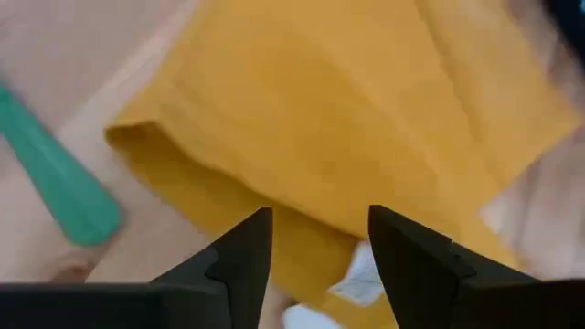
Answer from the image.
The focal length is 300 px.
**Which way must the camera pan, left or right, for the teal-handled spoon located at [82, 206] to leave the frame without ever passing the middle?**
Right.

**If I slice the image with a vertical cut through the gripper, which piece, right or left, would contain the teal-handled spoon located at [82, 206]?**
Left.

